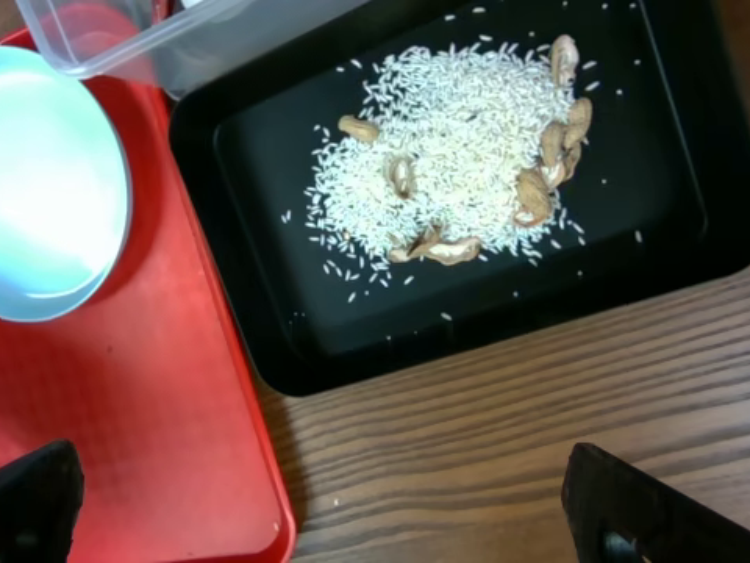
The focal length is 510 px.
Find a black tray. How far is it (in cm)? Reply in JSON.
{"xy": [672, 154], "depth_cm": 26.3}
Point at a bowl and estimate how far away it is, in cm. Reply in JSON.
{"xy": [16, 171], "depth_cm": 35.8}
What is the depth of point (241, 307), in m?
0.31
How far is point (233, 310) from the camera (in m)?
0.30
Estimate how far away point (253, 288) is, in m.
0.32
